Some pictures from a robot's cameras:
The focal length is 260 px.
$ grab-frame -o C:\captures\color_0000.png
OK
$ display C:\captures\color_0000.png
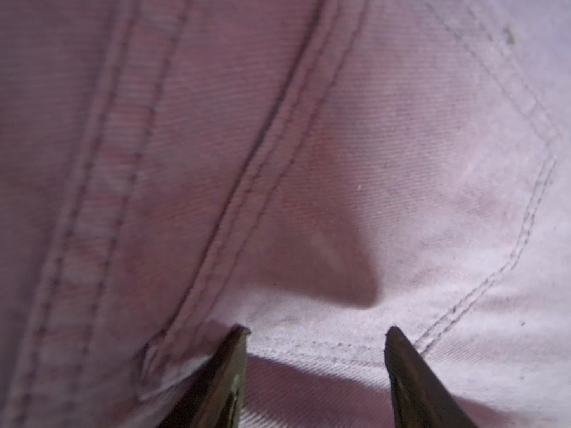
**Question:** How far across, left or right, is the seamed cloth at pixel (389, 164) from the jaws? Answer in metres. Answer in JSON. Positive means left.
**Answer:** {"left_m": -0.026}

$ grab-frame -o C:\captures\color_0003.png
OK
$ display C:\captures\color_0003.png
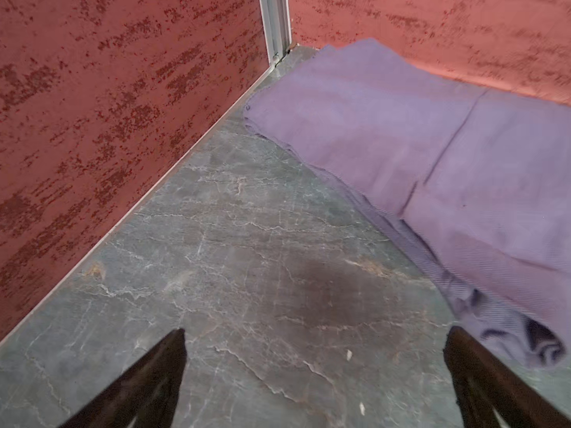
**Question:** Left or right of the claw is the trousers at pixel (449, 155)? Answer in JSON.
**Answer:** {"answer": "right"}

